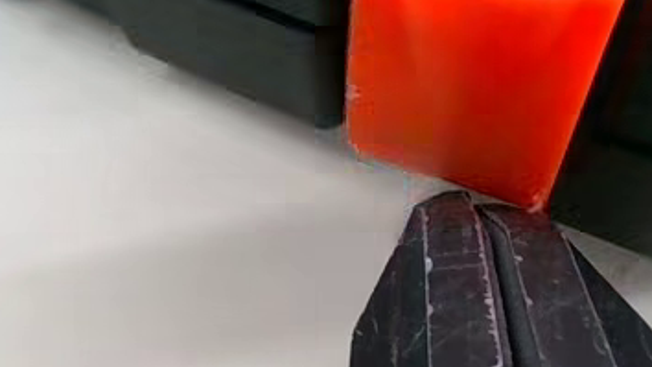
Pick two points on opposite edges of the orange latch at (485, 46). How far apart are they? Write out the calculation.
Real span: about 2.7 cm
Edge pixels: (353, 3), (591, 81)
Span in pixels = sqrt((591 - 353)^2 + (81 - 3)^2) = 250 px
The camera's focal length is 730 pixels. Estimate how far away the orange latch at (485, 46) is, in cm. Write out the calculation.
Distance from the camera = focal length * real span / span in pixels = 730 * 2.7 / 250 = 7.9 cm
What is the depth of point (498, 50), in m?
0.075
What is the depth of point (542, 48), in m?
0.073
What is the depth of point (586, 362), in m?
0.063
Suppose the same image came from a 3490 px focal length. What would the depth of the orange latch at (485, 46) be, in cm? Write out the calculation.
Distance from the camera = focal length * real span / span in pixels = 3490 * 2.7 / 250 = 37.7 cm
